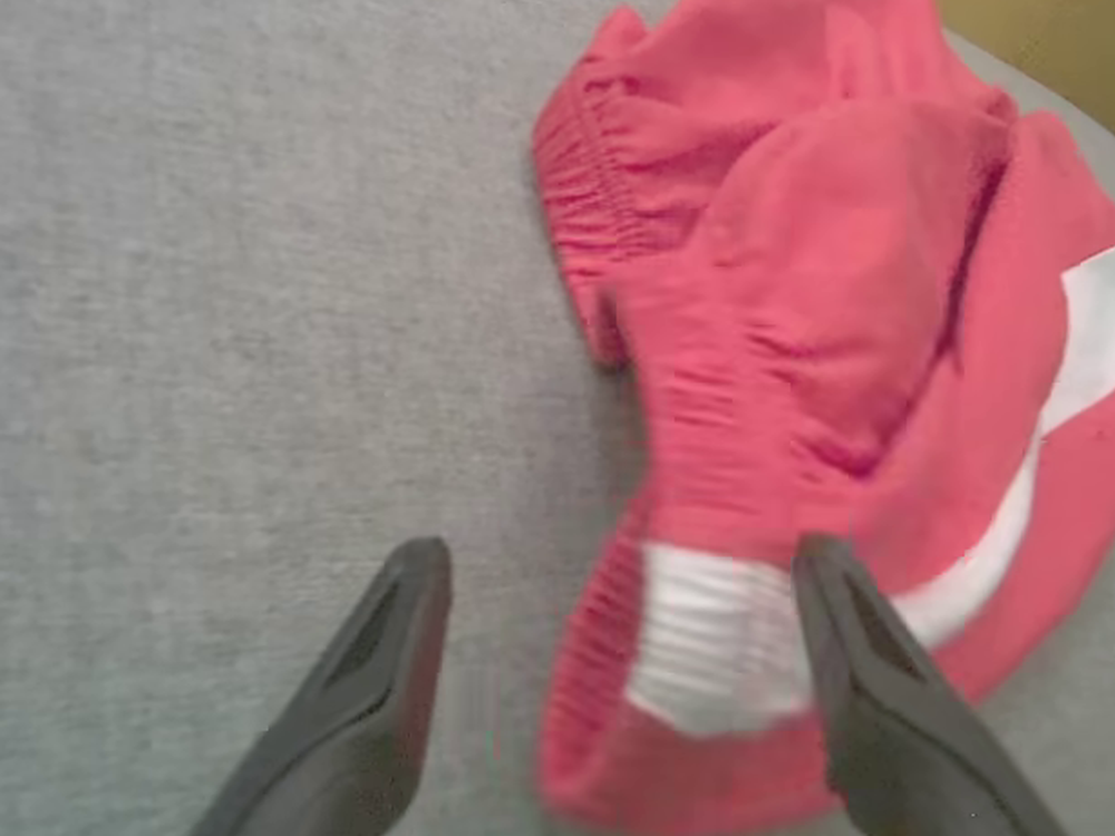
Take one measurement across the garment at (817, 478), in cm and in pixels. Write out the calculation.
Real span ≈ 14.9 cm
Endpoints: (539, 116), (985, 697)
Span in the image = sqrt((985 - 539)^2 + (697 - 116)^2) = 732 px
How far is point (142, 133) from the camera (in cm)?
14.4
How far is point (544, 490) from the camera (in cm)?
15.3
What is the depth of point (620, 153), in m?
0.18
